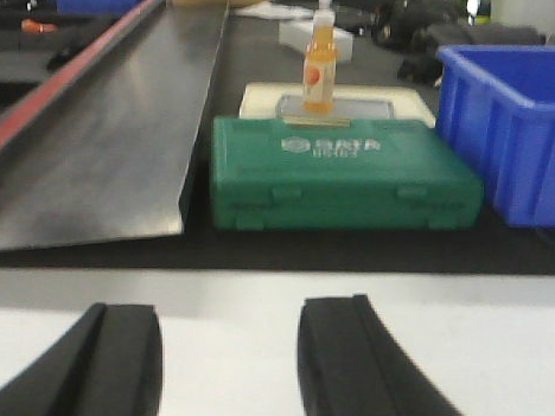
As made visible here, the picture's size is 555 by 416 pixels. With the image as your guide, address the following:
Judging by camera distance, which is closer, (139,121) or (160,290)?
(160,290)

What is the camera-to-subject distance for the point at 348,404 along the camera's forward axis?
87 millimetres

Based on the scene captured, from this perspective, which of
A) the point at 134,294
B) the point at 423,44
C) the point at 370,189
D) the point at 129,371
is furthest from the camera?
the point at 423,44

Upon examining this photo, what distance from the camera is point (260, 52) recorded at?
1.725m

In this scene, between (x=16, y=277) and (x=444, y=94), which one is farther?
(x=444, y=94)

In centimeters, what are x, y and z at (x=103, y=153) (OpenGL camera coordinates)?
(-27.6, 8.7, -90.9)

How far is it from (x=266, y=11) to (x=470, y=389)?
208.6 centimetres

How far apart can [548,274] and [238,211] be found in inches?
15.42

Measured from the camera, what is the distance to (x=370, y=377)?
92 mm

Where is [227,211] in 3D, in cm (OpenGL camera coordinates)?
(-6.3, -0.4, -73.2)

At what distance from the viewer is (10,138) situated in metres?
0.895

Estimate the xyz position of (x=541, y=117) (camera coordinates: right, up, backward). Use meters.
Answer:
(0.305, 0.106, -0.708)

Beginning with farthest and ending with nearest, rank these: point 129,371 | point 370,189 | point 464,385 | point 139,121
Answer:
point 139,121 > point 370,189 > point 464,385 > point 129,371

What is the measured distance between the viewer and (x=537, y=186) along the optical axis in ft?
2.496

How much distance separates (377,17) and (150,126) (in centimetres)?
116.3

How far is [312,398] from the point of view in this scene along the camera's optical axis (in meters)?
0.099

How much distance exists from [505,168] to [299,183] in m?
0.264

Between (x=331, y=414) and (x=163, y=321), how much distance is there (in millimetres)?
580

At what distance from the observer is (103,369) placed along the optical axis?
95mm

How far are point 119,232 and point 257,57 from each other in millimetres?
1117

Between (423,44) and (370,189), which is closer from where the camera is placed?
(370,189)

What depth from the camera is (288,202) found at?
28.86 inches

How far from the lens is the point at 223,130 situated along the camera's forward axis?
870 millimetres
